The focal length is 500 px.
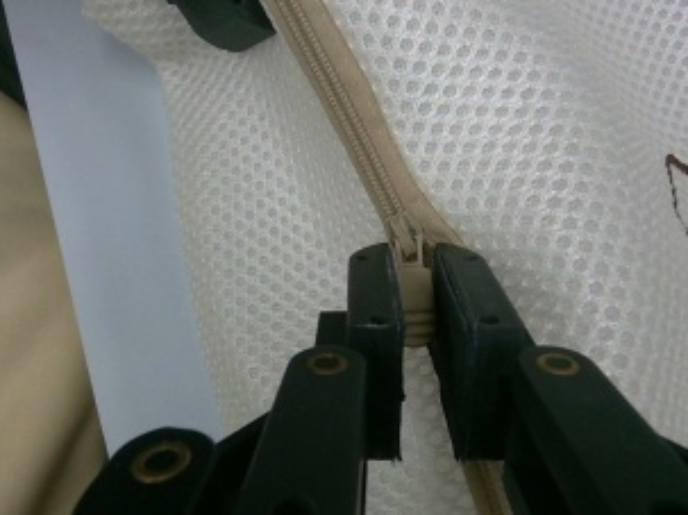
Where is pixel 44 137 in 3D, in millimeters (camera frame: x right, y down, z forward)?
(-97, -39, 164)

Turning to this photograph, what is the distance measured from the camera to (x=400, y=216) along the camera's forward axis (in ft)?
0.310

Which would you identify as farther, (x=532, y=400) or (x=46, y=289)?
(x=46, y=289)

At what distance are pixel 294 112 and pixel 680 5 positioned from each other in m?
0.120

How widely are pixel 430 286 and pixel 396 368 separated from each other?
0.81 inches

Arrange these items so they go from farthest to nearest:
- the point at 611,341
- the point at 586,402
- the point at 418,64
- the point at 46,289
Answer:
the point at 46,289, the point at 418,64, the point at 611,341, the point at 586,402

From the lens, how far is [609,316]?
9.1cm

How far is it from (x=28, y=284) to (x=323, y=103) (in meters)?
0.155

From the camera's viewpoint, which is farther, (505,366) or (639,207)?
(639,207)

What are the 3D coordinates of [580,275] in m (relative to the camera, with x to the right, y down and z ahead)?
(0.045, 0.003, 0.091)

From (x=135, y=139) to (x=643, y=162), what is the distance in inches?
5.82

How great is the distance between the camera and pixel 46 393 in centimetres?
18.4

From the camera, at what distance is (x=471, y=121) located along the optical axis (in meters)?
0.113

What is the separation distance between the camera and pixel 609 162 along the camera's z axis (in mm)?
115

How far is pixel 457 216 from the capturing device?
0.095 metres

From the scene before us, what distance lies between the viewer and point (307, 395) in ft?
0.206

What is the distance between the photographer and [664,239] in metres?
0.104

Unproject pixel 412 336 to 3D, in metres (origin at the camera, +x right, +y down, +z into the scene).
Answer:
(0.013, 0.015, 0.092)

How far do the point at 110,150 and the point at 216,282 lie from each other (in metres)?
0.068

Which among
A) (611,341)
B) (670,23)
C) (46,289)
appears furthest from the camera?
(46,289)

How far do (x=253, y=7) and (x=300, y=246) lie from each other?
0.203ft

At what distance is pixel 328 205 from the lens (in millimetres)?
112
